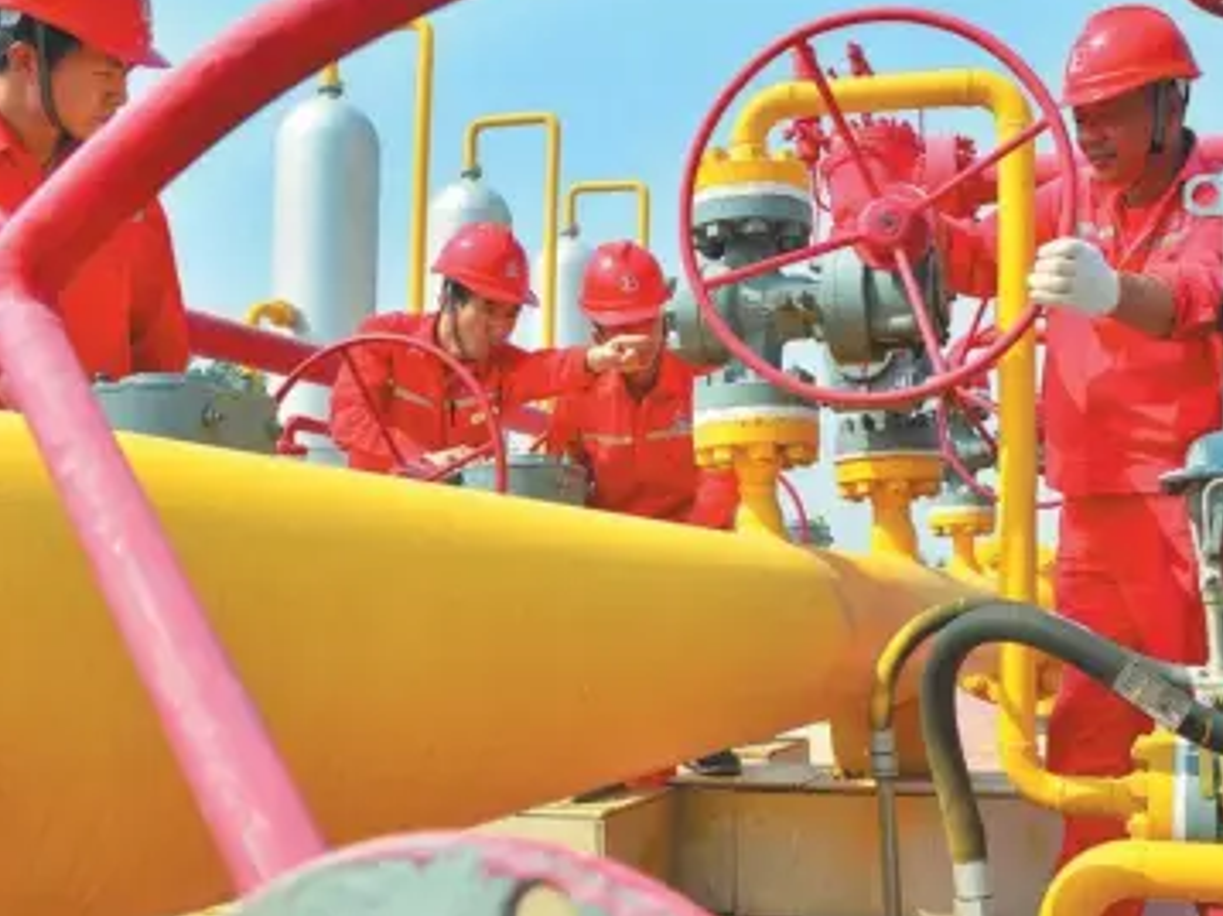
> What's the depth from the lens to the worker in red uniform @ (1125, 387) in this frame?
14.7 ft
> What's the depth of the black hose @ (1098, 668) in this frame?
11.3 ft
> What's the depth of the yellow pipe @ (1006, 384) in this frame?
14.9 ft
